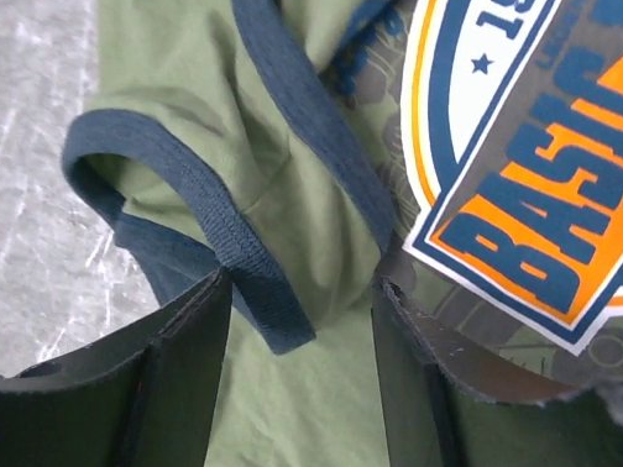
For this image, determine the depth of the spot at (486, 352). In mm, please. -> Approximately 87mm.
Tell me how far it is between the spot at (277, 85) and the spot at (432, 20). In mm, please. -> The distance is about 54mm.
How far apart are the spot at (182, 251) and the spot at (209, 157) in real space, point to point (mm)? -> It's about 61mm.
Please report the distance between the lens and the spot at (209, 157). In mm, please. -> Depth: 149mm.
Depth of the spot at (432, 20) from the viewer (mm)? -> I'd estimate 152mm.
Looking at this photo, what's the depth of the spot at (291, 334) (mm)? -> About 162mm from the camera.
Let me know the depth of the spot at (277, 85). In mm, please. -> 155mm from the camera.
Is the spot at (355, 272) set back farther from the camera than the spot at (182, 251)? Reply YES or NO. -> NO.
